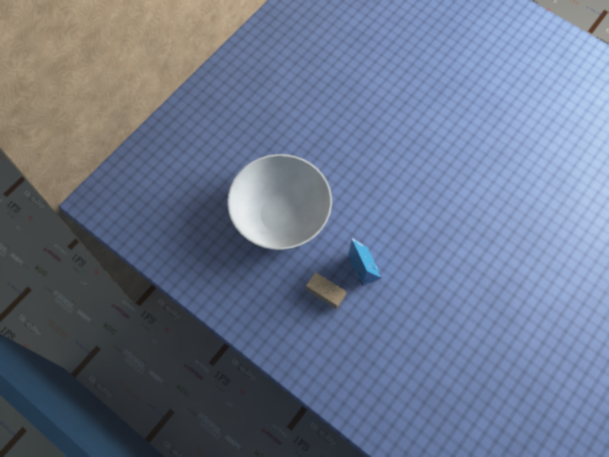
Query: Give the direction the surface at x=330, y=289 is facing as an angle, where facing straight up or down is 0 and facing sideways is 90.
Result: about 0°
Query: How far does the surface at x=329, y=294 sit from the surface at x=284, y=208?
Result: about 0.190 metres
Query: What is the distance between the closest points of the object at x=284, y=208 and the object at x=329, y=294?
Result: about 0.053 metres
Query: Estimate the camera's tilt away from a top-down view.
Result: about 22°
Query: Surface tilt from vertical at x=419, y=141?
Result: about 90°
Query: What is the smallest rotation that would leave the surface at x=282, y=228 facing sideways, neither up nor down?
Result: about 90°
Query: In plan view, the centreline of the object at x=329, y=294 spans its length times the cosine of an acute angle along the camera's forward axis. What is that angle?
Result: about 58°
